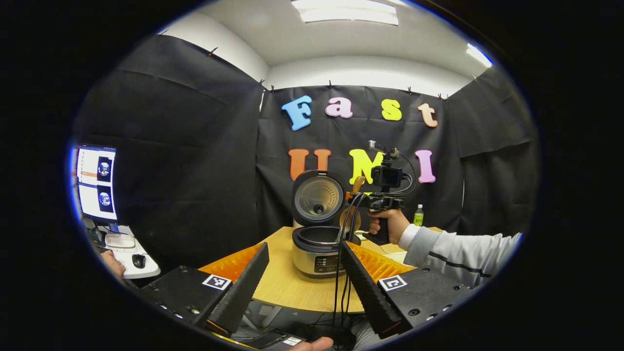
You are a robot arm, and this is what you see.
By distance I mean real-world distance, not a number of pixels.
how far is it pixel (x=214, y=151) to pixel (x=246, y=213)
580 mm.
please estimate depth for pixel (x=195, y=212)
736 mm.
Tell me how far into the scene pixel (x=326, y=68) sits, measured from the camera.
1698 mm.
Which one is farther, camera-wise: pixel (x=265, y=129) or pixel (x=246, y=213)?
Pixel (x=265, y=129).
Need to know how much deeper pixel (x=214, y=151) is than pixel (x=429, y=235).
653 mm.
